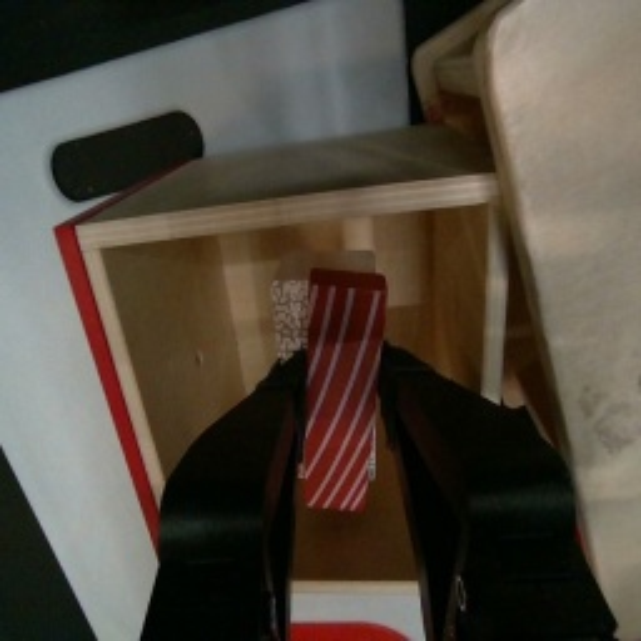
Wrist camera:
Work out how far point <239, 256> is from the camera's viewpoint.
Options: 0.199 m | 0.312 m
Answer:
0.199 m
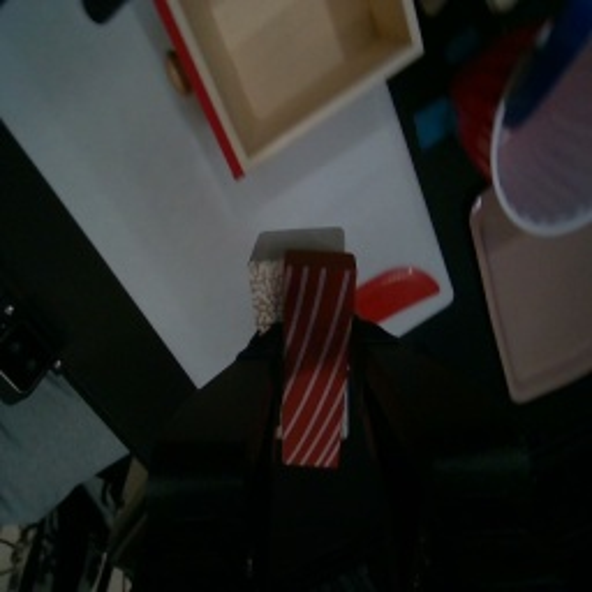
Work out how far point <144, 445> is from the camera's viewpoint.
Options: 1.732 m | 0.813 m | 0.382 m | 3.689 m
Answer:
0.382 m
